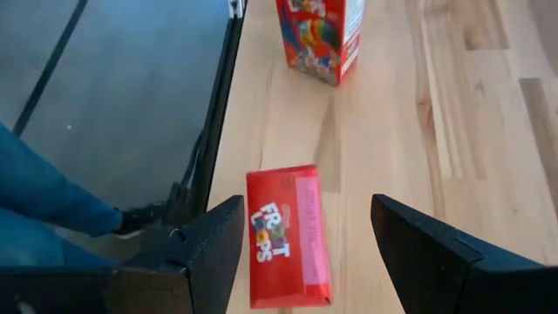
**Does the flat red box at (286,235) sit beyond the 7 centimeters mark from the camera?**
Yes

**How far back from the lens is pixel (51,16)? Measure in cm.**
Its depth is about 190 centimeters.

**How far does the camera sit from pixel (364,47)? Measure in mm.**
Maybe 342 millimeters.

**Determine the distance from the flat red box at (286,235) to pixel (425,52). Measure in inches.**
Estimated: 11 inches.

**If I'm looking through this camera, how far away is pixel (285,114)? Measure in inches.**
Approximately 13 inches.

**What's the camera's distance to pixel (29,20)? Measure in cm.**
That's 192 centimeters.

